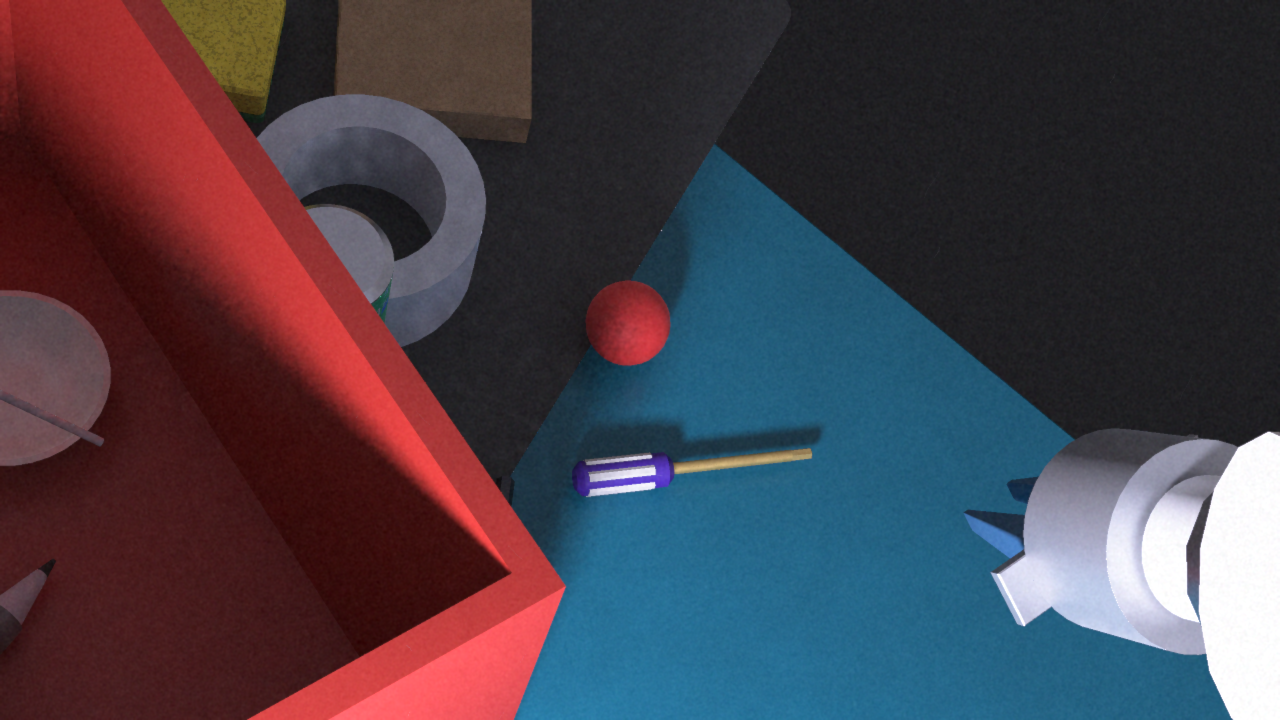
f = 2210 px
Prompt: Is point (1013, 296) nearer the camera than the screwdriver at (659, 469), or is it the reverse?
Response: The screwdriver at (659, 469)

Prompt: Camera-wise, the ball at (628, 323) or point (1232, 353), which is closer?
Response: The ball at (628, 323)

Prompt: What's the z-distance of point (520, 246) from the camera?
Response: Around 1072 millimeters

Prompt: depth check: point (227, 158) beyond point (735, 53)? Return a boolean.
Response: False

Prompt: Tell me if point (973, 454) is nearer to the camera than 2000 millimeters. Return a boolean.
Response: True

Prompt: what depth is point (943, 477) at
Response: Around 1054 millimeters

